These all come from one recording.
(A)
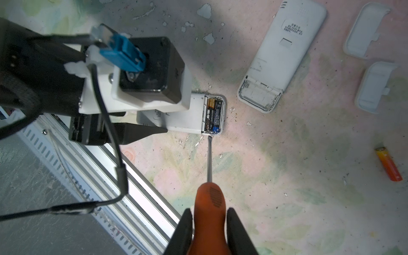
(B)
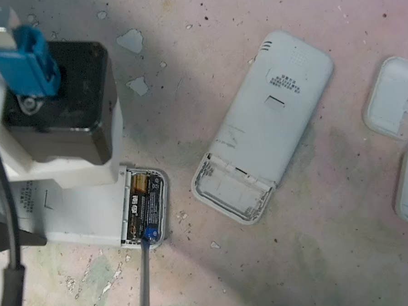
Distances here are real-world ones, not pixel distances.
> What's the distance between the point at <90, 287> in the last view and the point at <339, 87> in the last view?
23.9cm
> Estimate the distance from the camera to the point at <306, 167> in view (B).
25.4cm
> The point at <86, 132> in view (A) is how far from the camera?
12.2cm
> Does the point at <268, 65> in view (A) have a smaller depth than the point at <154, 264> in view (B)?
yes
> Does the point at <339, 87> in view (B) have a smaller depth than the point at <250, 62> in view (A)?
no
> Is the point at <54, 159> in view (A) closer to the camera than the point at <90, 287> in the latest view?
no
